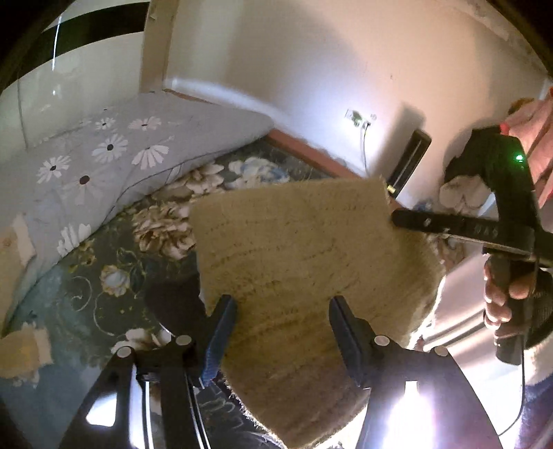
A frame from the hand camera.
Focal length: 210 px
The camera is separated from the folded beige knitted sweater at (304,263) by 155 mm.
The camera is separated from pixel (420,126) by 827 mm.
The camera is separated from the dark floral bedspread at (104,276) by 314 mm.
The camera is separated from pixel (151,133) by 558 mm.
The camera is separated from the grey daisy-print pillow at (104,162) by 433 mm.
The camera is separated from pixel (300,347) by 114 mm.
